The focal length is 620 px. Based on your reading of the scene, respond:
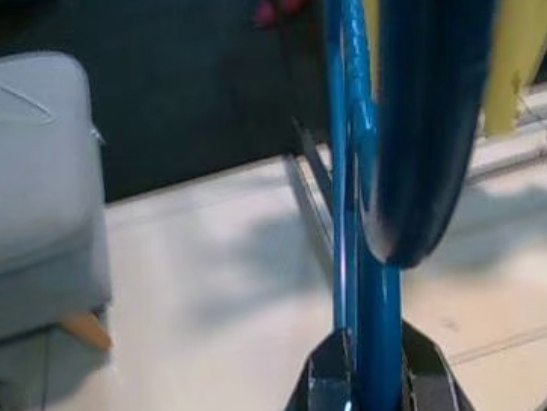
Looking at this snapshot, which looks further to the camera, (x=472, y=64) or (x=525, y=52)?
(x=525, y=52)

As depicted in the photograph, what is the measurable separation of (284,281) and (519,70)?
0.507 meters

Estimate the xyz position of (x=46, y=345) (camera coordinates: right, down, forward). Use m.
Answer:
(-0.385, 0.238, 1.040)

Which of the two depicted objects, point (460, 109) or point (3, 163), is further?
point (3, 163)

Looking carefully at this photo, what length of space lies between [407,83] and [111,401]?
0.972 metres

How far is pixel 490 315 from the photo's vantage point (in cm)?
91.2

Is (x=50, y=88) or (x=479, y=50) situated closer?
(x=479, y=50)

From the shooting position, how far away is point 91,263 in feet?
2.844

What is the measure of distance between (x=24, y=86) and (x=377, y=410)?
1.053 metres

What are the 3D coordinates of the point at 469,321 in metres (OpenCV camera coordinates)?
(0.302, 0.179, 0.914)

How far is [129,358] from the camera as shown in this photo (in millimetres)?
991

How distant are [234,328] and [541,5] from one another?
65.0 centimetres

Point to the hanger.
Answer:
(354, 234)

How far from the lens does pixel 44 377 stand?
0.991 m

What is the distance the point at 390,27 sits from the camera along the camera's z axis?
56 millimetres

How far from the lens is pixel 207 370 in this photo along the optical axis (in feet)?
3.102

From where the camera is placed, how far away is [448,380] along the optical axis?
0.258 ft

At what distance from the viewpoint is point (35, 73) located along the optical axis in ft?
3.467
